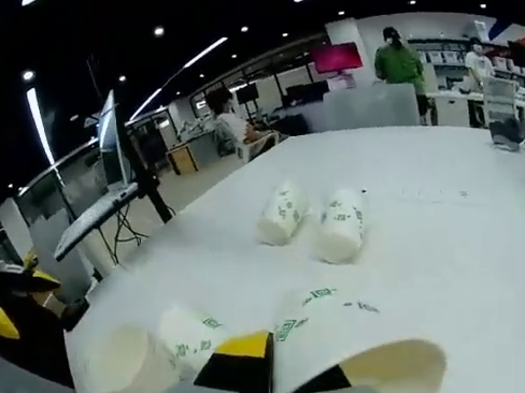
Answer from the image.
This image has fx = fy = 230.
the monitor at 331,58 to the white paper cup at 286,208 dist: 9 feet
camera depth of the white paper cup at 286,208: 1 foot
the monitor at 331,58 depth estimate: 7 feet
